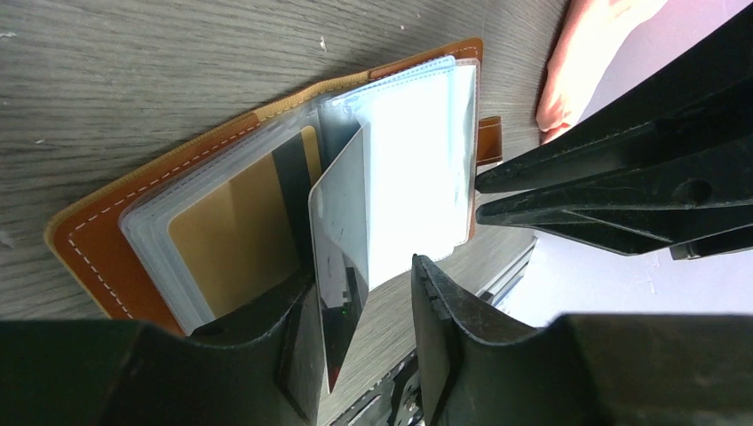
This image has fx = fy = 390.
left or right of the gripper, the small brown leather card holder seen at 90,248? Left.
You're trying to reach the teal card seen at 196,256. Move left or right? I'd need a view that shows the teal card, and this one doesn't.
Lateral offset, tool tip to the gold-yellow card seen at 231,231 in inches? 1.5 in to the left.
